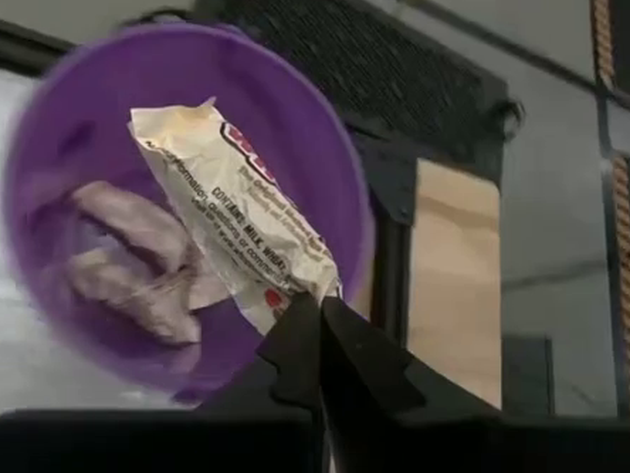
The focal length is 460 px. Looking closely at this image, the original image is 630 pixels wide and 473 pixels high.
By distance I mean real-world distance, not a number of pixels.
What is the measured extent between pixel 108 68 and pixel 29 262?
0.282 ft

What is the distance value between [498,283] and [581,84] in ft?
6.786

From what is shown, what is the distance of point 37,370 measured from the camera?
0.235 meters

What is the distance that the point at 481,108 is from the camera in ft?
2.850

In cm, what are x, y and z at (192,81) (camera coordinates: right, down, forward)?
(-5.8, -7.3, 21.3)

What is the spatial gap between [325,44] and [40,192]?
62.7cm

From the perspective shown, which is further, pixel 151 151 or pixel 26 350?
pixel 26 350

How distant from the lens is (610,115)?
7.039 feet

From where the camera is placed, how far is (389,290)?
330 millimetres

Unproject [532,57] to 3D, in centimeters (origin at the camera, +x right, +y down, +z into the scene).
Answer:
(89.3, -73.8, 196.3)

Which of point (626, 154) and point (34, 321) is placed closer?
point (34, 321)

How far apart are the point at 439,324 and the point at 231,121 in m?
0.229

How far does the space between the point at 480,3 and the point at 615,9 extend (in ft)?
3.215

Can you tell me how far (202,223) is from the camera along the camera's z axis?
113 mm

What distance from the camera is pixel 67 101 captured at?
174 millimetres

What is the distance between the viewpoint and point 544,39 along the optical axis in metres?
2.031

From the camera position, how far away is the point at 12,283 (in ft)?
0.777

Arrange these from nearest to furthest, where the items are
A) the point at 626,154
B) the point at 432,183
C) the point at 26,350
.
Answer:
the point at 26,350 < the point at 432,183 < the point at 626,154

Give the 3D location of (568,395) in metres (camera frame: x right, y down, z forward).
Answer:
(0.832, 0.525, 1.591)

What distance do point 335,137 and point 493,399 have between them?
27.4 centimetres

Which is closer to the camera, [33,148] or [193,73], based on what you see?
[33,148]

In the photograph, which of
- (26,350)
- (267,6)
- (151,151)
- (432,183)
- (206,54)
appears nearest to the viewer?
(151,151)

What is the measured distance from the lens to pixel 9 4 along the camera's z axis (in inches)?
11.43
